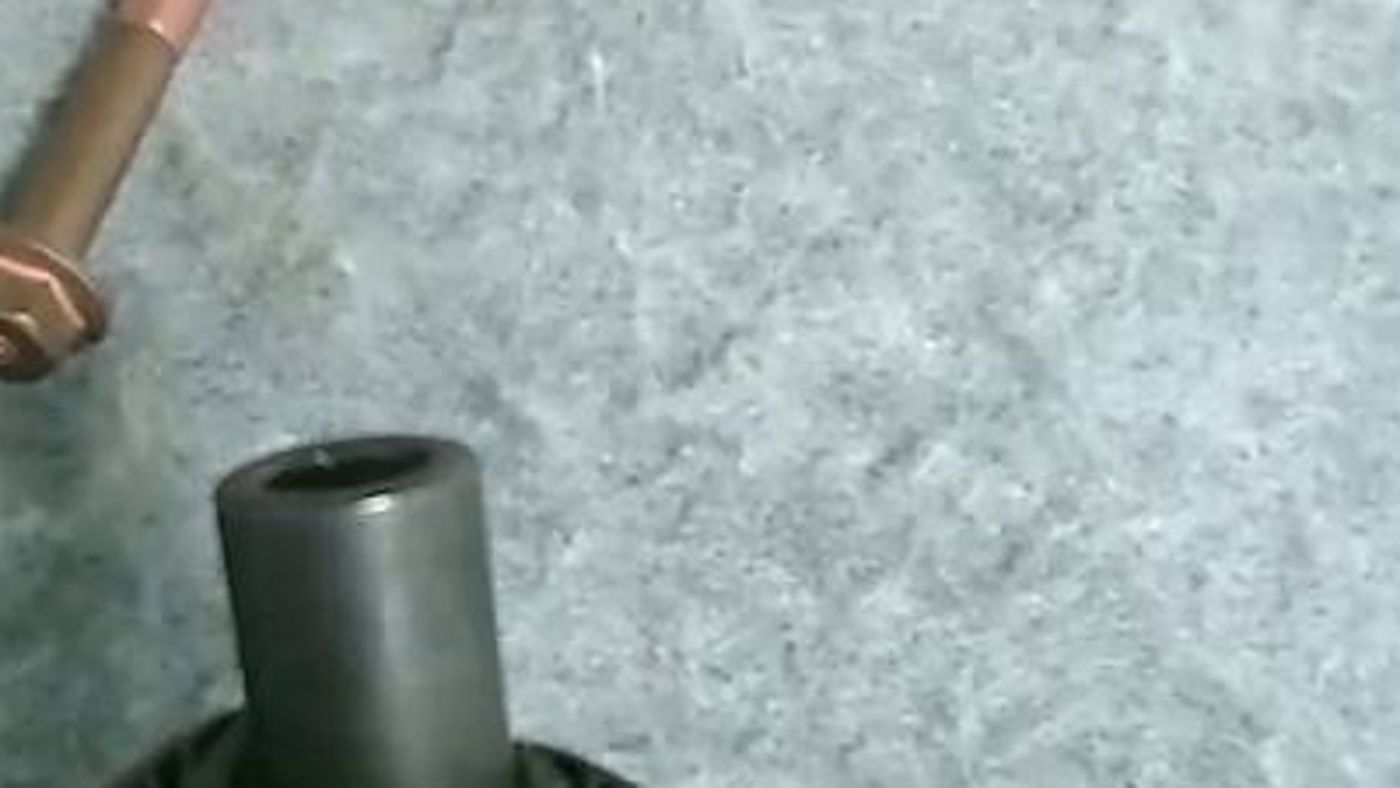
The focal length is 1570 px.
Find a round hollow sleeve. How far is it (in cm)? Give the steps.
Location: (383, 751)
Endpoints: (249, 727), (502, 692)
Size in the image = √((502 - 249)² + (727 - 692)²) = 255 px
True size ≈ 1.8 cm
Depth = focal length · true size / size in the image = 1570 · 1.8 / 255 = 11.1 cm
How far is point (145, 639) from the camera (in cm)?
16.9
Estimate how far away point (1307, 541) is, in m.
0.213
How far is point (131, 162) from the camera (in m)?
0.193
